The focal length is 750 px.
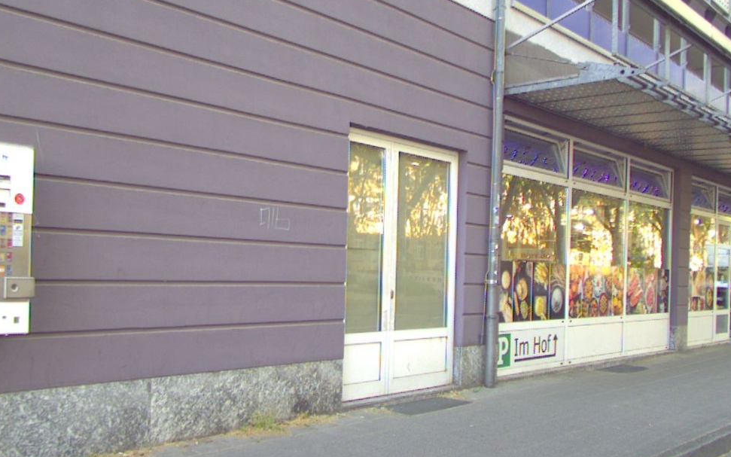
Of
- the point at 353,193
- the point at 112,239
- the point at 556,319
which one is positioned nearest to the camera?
the point at 112,239

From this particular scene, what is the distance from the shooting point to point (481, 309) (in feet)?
27.3

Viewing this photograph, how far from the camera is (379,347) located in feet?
23.4

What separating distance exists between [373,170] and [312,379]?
203 centimetres

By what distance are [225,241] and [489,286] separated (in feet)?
12.5

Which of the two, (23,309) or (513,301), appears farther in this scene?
(513,301)

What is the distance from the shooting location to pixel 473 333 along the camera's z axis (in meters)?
8.16

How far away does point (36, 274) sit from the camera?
395cm

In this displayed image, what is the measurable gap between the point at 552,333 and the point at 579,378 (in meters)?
0.80

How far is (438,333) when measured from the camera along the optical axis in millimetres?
7907

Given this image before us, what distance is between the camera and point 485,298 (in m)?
8.39

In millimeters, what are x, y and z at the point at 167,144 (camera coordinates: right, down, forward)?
(-1368, -562, 5068)

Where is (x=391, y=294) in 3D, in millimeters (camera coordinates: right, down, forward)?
(241, 612, 7280)

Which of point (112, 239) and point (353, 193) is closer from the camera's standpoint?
point (112, 239)

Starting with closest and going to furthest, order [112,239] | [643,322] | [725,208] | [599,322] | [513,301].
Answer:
[112,239], [513,301], [599,322], [643,322], [725,208]

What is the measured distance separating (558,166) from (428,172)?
2871 mm

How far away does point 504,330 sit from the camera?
29.4ft

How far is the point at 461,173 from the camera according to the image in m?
8.24

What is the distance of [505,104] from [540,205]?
1455cm

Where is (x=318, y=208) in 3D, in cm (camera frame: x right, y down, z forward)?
(-41, -16, 630)

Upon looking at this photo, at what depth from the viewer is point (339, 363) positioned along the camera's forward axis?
6.48 metres

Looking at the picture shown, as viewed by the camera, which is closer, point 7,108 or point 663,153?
point 7,108

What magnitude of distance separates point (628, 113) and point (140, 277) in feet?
23.9
